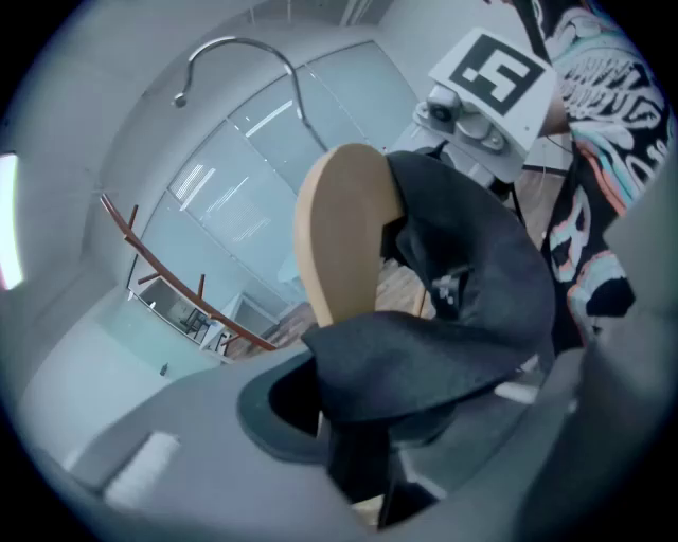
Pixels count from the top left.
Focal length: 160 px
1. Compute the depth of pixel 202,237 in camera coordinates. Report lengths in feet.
5.3
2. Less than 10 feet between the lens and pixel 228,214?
Yes.
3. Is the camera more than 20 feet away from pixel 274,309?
No.
